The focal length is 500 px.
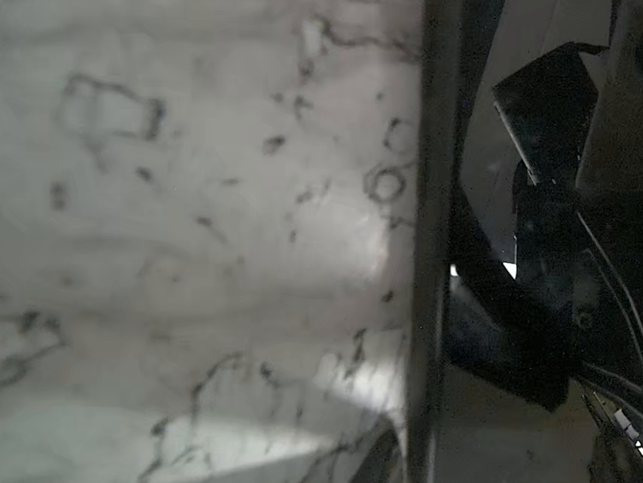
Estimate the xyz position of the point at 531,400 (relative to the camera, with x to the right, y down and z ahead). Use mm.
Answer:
(43, 31, 99)

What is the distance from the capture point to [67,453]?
0.083m

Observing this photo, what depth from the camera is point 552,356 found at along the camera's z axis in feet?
0.303

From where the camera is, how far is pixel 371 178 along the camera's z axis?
73 mm

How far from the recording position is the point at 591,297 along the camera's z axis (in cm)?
7.9

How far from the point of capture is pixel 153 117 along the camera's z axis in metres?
0.063

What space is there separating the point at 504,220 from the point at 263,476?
2.23 inches

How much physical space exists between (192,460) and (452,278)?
4.6cm

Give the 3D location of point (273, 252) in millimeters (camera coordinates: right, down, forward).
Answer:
(-5, 1, 75)

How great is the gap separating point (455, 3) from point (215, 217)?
0.133ft

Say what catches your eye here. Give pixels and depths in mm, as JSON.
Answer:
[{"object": "phone", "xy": [502, 450], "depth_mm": 104}]

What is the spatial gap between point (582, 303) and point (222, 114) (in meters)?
0.064

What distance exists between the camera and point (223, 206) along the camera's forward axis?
0.070 meters

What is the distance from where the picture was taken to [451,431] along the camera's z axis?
0.098 metres

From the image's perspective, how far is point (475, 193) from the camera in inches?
2.97

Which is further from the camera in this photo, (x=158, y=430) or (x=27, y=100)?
(x=158, y=430)
